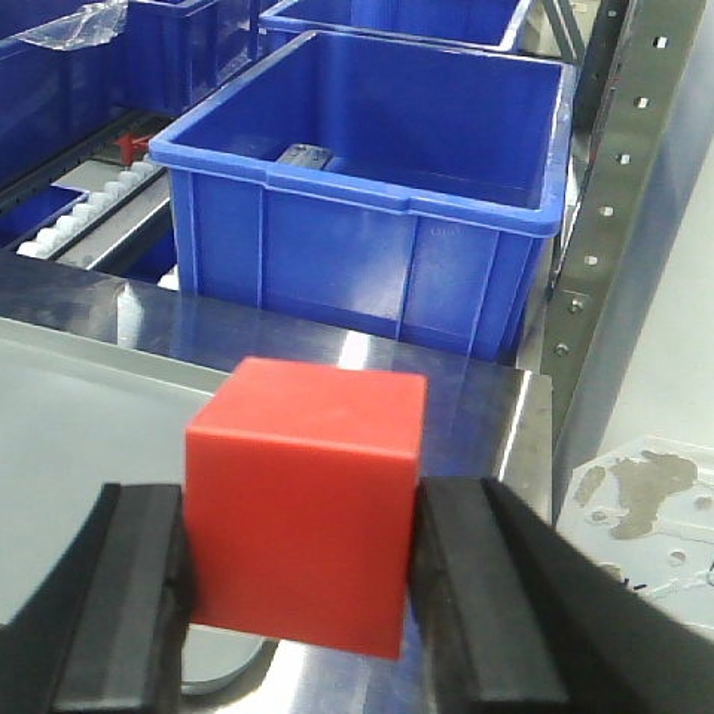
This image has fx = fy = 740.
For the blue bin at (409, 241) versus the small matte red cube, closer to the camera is the small matte red cube.
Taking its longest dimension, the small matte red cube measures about 5 centimetres.
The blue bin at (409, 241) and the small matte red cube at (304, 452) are 51 centimetres apart.
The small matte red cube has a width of 3 centimetres.
